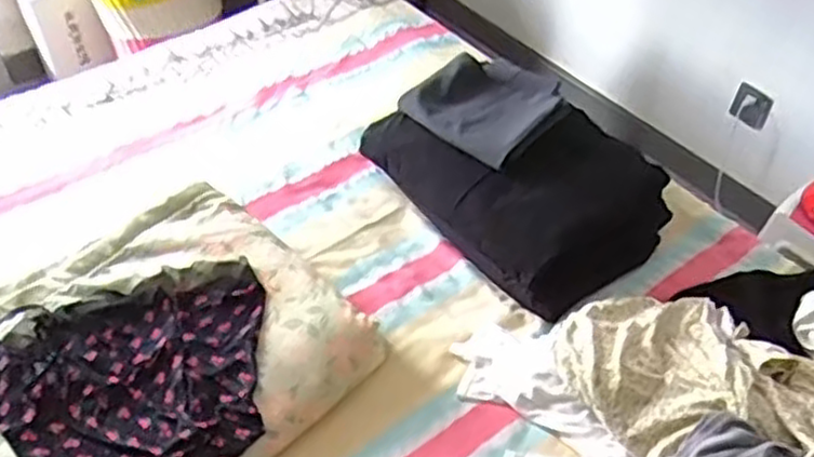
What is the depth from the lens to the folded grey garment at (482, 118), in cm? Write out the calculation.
Opposite edges: (398, 110), (566, 101)
Actual size parallel to the image plane: about 29.1 cm
Size in the image = sqrt((566 - 398)^2 + (110 - 101)^2) = 168 px
Focal length: about 780 px
Distance = focal length * actual size / size in the image = 780 * 29.1 / 168 = 135.1 cm
